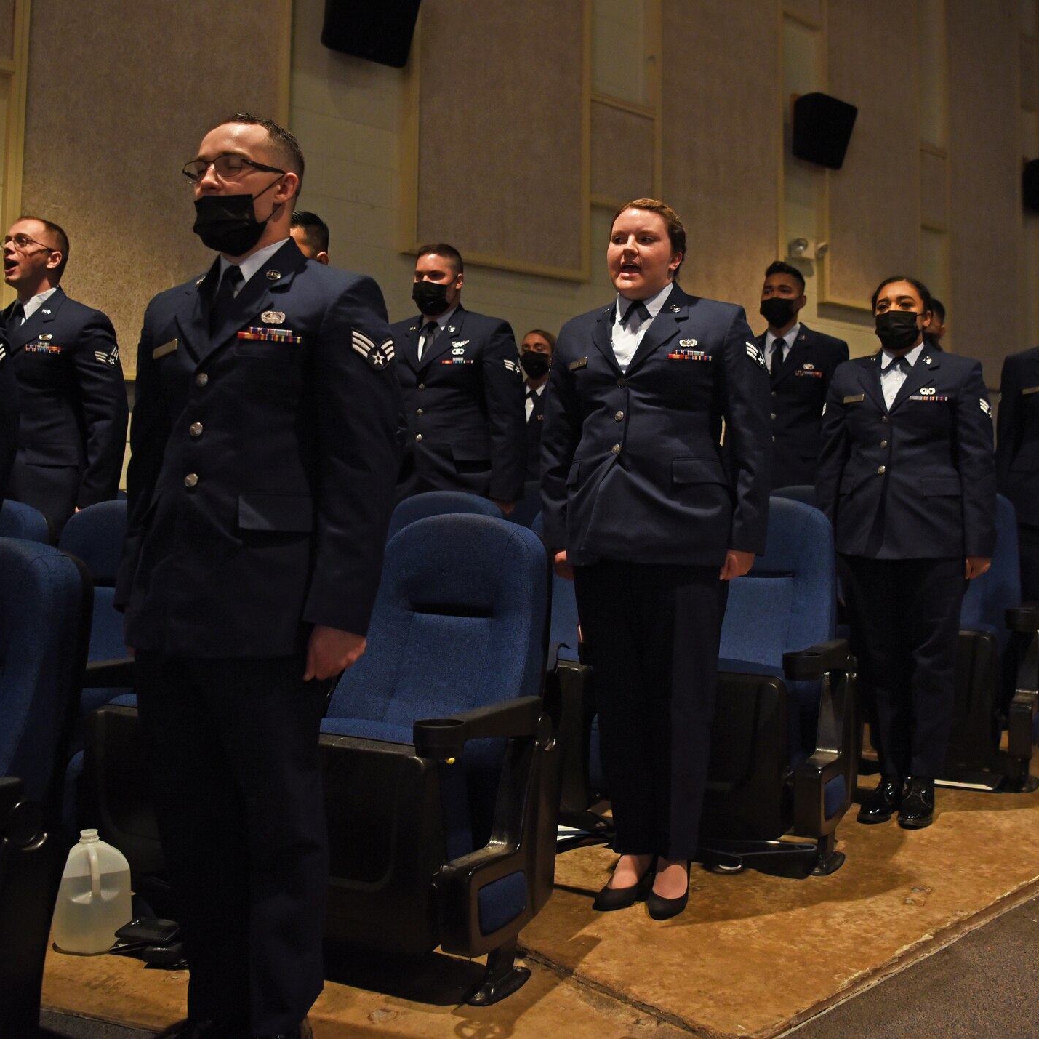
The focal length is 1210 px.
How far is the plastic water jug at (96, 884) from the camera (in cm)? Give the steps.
Opposite edges: (96, 829), (72, 953)
True span ≈ 23.0 cm
Apparent span = √((96 - 72)² + (953 - 829)²) = 126 px
Distance from the camera = focal length × true span / apparent span = 1210 × 23.0 / 126 = 220.9 cm
